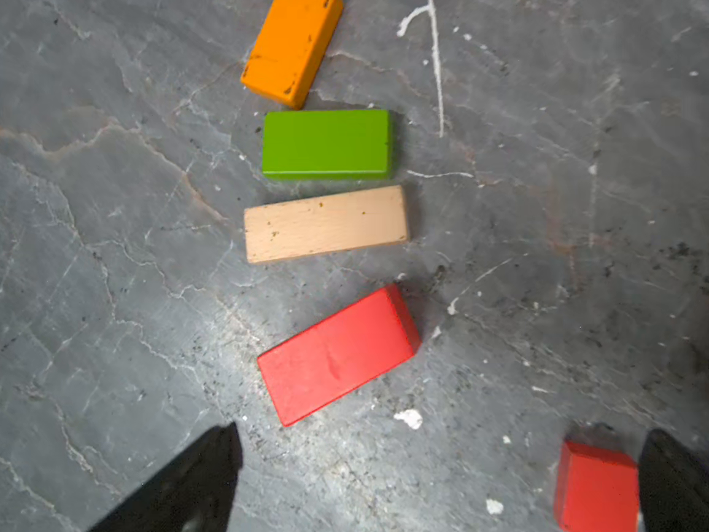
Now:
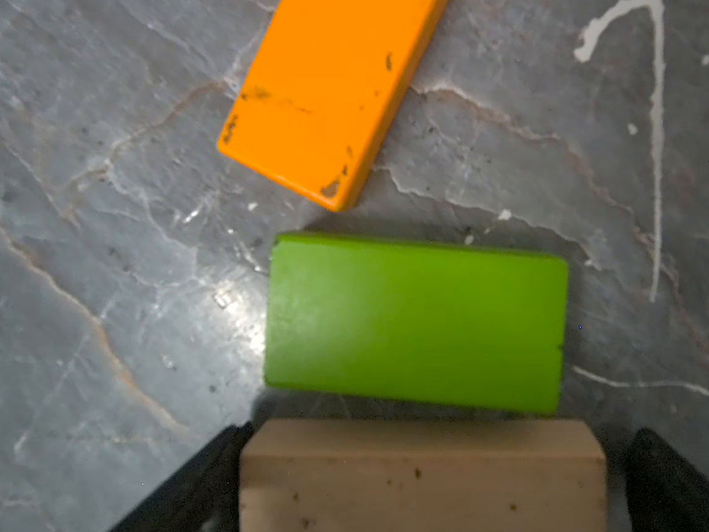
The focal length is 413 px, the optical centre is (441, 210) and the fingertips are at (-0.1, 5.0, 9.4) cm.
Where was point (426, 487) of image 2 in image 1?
[325, 210]
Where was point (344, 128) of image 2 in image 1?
[291, 65]
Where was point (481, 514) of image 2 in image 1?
[350, 218]
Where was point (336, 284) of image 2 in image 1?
[288, 129]
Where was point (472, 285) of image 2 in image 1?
[348, 123]
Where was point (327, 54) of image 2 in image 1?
[284, 38]
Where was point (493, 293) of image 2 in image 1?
[357, 125]
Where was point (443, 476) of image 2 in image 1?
[332, 204]
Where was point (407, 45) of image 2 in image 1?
[317, 31]
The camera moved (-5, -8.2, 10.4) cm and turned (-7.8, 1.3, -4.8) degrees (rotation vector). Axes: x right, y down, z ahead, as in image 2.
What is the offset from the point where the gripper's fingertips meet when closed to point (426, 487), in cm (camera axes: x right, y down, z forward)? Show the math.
Same point in image 1: (325, 210)
Lens distortion: small
Without the rotation = (325, 210) rotated by (7.8, -1.3, 4.8) degrees = (316, 143)
Shift in y = 143 - 487 = -344 px
Pixels from centre = 143 - 210 = -67 px
Depth = (focal length * move down - pixels from centre * move ahead) / shift = (413 * (-8.2) - (-67) * 10.4) / (-344) = (-3386.6 - (-696.8)) / (-344) = -2689.8 / (-344) = 7.8 cm
Right of the camera: about -0.3 cm
Down from the camera: about 4.9 cm
Offset = (right, down, depth) - fingertips = (-0.3, 4.9, 7.8) - (-0.1, 5.0, 9.4) = (-0.2, -0.1, -1.6) cm
Would the fingertips close on that exact spot? yes
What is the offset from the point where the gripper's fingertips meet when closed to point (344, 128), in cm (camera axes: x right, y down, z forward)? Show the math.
Same point in image 1: (291, 65)
Lens distortion: small, but non-square pixels can throw off triangulation
Depth: about 8.4 cm
Right of the camera = (x - centre x) * depth / focal length = (344 - 441) * 8.4 / 413 = -2.0 cm
Down from the camera = (y - centre y) * depth / focal length = (128 - 210) * 8.4 / 413 = -1.7 cm
Offset = (right, down, depth) - fingertips = (-2.0, -1.7, 8.4) - (-0.1, 5.0, 9.4) = (-1.9, -6.7, -1.0) cm
Would the fingertips close on that exact spot? no
